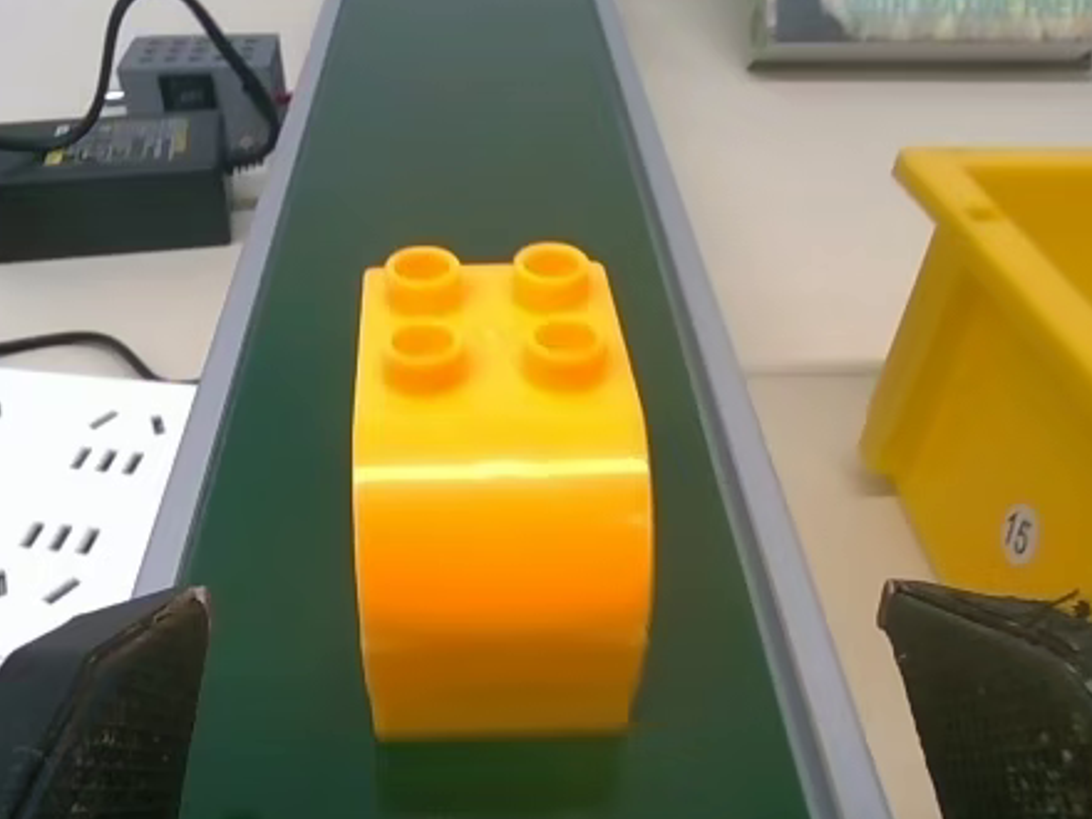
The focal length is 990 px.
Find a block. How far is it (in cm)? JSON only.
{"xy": [500, 487], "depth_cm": 10.6}
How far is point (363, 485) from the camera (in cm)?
10.6
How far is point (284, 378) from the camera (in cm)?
17.9
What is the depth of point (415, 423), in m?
0.111
